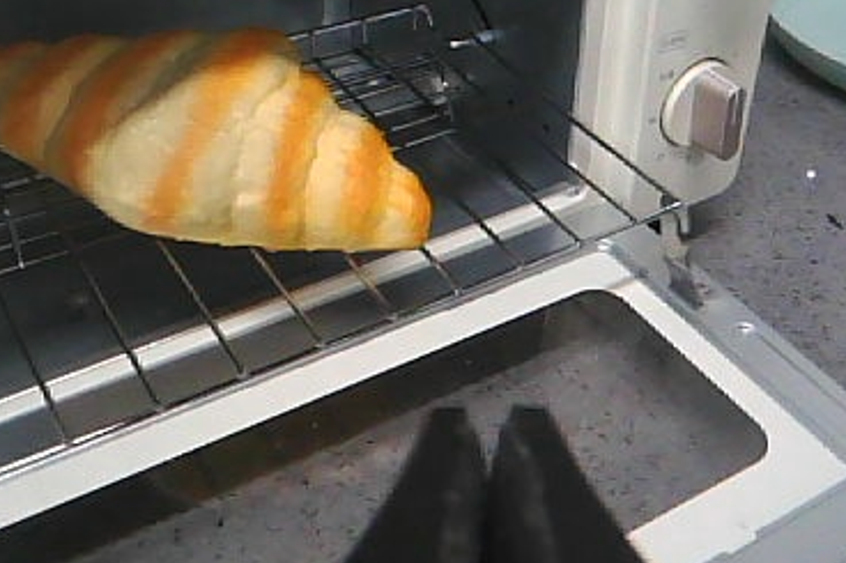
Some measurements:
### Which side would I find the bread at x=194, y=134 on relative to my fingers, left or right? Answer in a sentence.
To reach the bread at x=194, y=134, the hand has to go left.

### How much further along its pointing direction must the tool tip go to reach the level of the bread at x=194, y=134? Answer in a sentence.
For the fingertips to be even with the bread at x=194, y=134, the arm must advance 8.6 in.

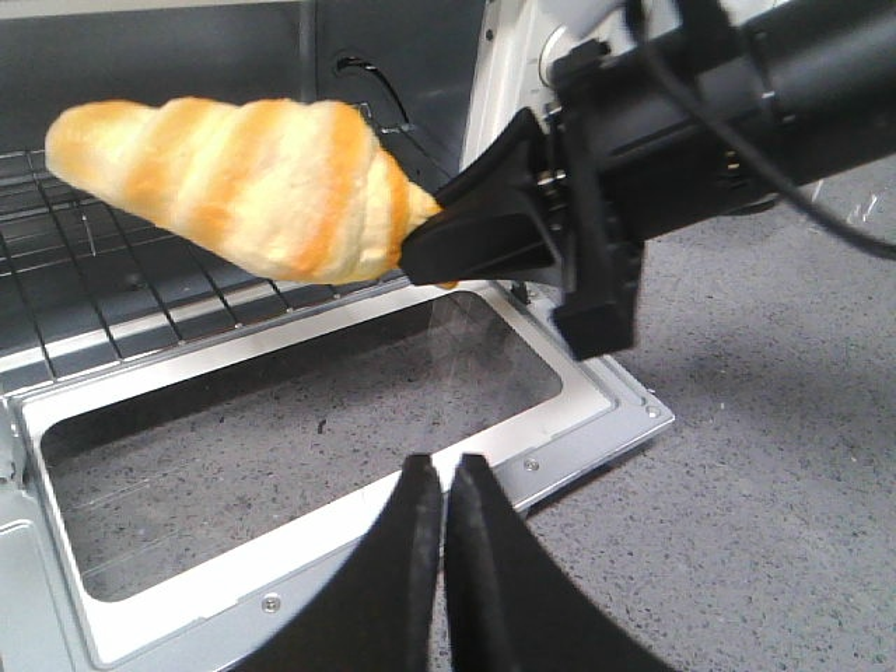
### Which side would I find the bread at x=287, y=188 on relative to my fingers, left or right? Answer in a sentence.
To reach the bread at x=287, y=188, the hand has to go left.

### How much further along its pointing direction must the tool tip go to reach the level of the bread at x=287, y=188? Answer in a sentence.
For the fingertips to be even with the bread at x=287, y=188, the arm must advance 4.9 in.

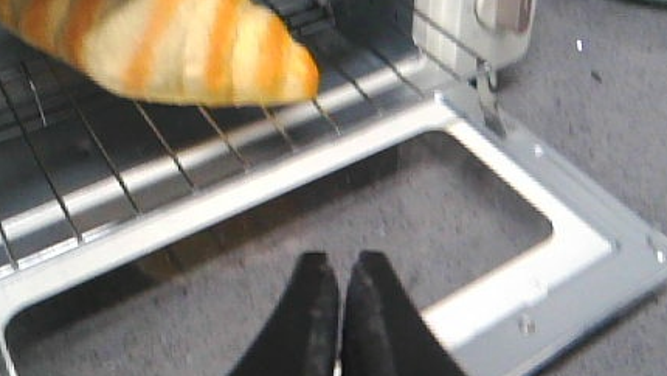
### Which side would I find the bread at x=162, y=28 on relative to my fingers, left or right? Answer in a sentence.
To reach the bread at x=162, y=28, the hand has to go left.

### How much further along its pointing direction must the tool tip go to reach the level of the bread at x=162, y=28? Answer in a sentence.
For the fingertips to be even with the bread at x=162, y=28, the arm must advance 8.6 in.

